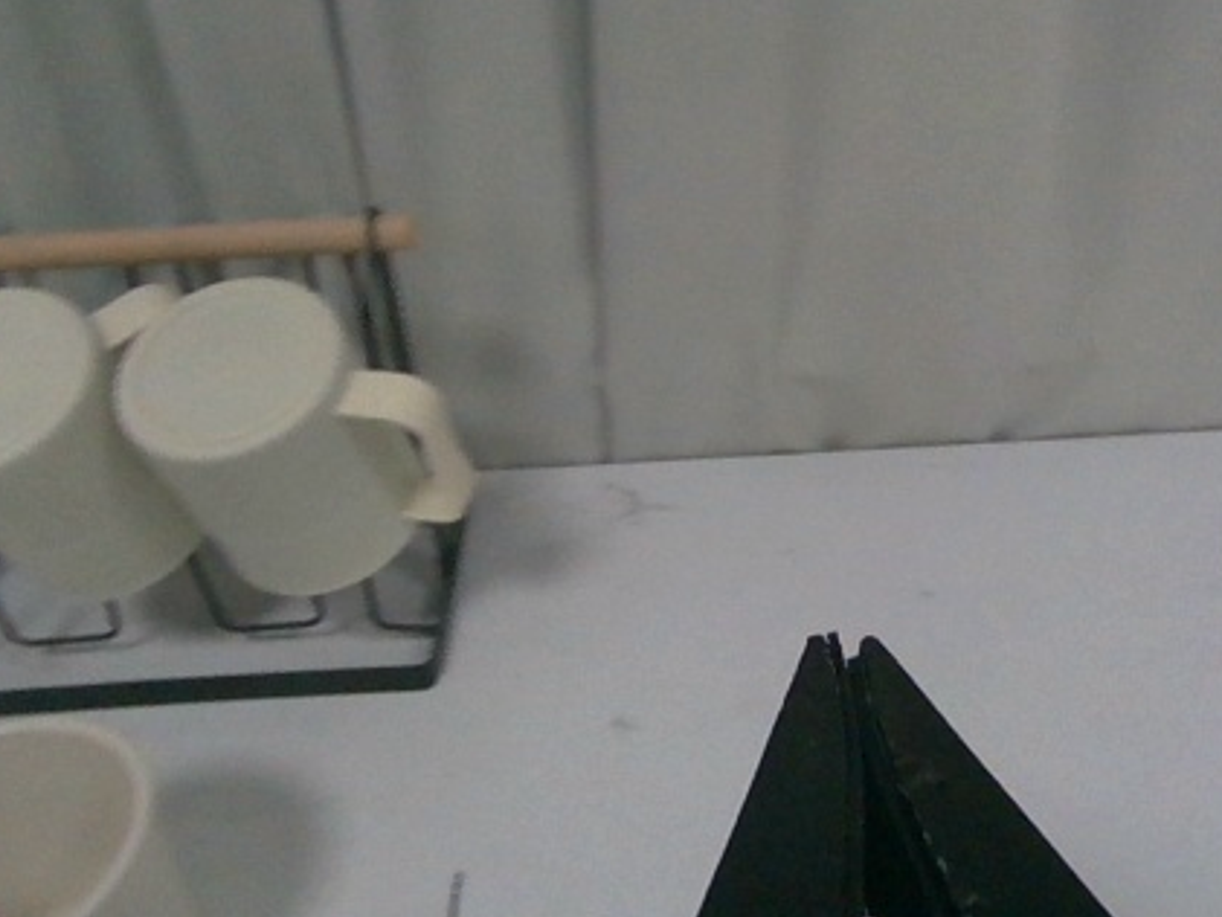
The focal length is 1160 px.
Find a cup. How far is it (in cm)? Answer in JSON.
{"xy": [306, 459], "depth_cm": 36.9}
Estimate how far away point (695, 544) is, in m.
0.543
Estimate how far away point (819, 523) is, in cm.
55.4
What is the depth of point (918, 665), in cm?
47.2
